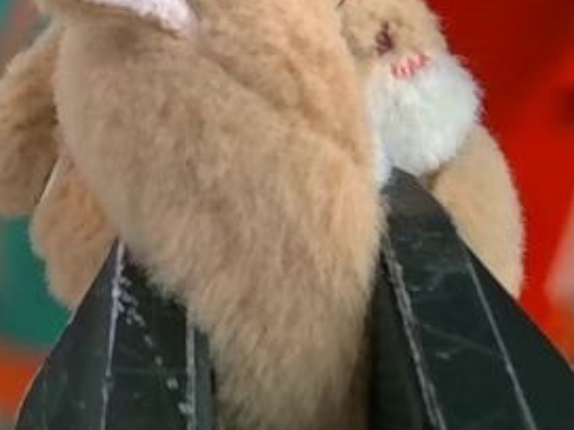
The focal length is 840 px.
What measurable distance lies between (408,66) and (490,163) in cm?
2.5

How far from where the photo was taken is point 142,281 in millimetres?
69

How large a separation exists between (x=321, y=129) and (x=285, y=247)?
0.49 inches

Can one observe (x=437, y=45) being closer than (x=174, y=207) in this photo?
No

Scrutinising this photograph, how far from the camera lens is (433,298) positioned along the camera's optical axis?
0.226 ft

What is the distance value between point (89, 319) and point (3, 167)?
0.154ft

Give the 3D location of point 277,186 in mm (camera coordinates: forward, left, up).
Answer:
(73, 1, 3)

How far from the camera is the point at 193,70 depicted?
0.076 metres

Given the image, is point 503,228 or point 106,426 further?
point 503,228

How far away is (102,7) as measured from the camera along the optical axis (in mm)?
73

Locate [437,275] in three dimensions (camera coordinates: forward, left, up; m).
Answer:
(0.071, -0.012, -0.005)

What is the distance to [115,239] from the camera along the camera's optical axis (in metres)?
0.076

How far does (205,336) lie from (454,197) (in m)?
0.045

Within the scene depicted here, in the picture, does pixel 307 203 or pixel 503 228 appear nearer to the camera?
pixel 307 203

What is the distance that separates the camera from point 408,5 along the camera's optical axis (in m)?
0.105

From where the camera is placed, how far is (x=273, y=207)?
7.2cm

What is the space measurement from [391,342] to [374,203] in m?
0.015

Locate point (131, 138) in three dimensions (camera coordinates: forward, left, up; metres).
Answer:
(0.074, 0.014, 0.007)

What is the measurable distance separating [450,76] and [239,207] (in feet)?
0.160

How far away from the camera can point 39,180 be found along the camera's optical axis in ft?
0.336

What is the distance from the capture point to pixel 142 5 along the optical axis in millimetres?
75
